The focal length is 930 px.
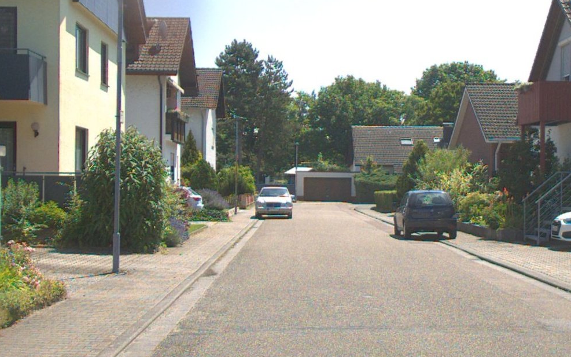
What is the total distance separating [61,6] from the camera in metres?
24.3

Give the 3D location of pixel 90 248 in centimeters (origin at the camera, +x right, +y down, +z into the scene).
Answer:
(-424, 146, 2059)

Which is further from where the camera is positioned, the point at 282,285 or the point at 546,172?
the point at 546,172

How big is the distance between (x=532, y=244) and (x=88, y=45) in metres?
13.9

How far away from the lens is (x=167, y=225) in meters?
21.1

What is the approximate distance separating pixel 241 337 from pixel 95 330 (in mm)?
1625

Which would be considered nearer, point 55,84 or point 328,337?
point 328,337

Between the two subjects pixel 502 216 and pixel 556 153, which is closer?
pixel 502 216

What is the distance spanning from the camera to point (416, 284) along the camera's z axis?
571 inches

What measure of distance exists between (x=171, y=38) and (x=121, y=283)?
32485 millimetres

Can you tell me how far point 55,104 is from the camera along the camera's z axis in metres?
24.3

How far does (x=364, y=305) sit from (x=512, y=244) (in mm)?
13565

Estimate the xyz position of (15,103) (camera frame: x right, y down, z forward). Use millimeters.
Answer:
(-6797, -1813, 23954)

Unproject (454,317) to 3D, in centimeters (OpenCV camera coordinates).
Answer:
(198, 155, 1085)

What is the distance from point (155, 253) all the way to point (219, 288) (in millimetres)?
5924

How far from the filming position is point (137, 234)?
2089cm

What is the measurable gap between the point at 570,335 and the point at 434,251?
41.1 feet

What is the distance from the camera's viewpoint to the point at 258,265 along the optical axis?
17987 mm

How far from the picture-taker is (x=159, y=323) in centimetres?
1088

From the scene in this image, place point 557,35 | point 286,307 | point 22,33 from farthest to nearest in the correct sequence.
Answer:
1. point 557,35
2. point 22,33
3. point 286,307

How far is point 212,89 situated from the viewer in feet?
215

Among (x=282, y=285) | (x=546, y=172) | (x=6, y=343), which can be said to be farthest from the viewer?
(x=546, y=172)

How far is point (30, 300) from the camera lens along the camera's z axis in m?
10.9
